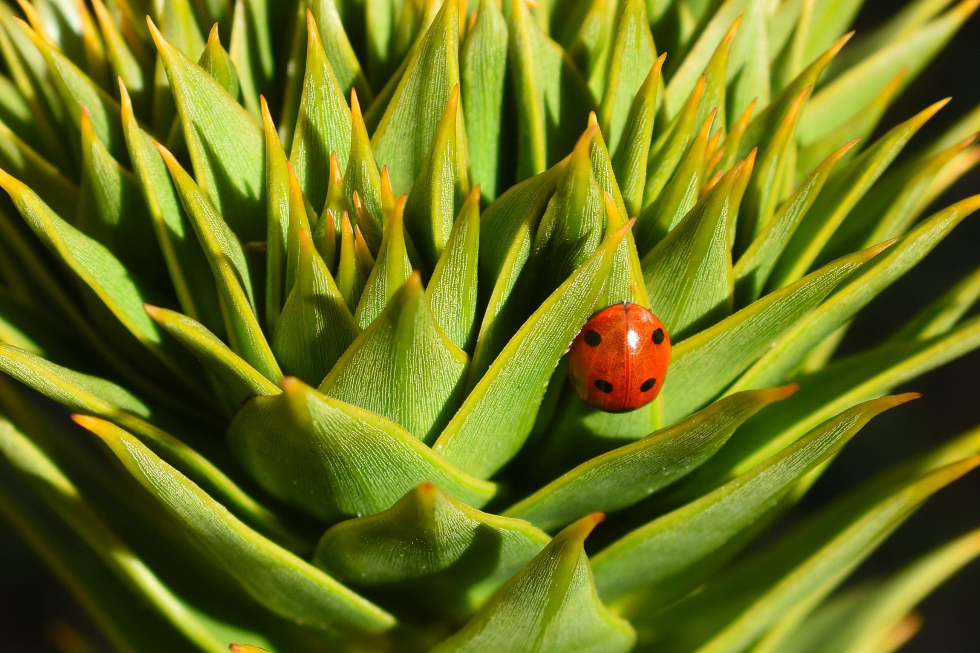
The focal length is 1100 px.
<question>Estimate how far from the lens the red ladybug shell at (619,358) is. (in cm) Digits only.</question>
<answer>5.8</answer>
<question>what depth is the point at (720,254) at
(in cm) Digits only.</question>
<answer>6.0</answer>
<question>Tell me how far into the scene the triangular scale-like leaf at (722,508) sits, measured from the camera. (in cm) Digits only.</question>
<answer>6.1</answer>
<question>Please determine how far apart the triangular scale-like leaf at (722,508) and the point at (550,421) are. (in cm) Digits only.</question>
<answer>1.1</answer>
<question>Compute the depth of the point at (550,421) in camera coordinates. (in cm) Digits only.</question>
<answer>6.6</answer>
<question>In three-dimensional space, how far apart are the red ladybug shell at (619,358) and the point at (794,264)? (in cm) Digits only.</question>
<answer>1.6</answer>
